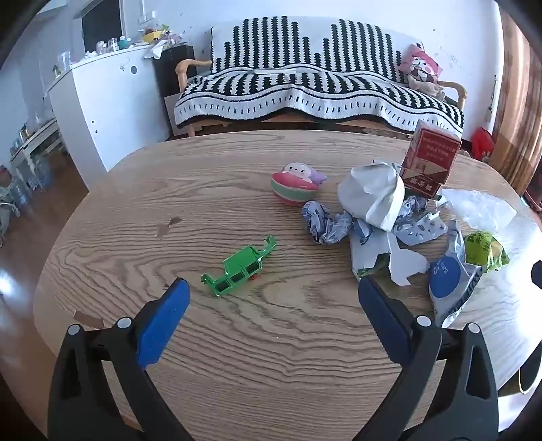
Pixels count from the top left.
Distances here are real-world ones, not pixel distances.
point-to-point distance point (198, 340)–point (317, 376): 110 mm.
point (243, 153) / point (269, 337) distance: 317 mm.
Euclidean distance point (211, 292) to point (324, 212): 146 mm.
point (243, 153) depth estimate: 376 mm.
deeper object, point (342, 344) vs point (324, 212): Point (324, 212).
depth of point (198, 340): 159 mm.
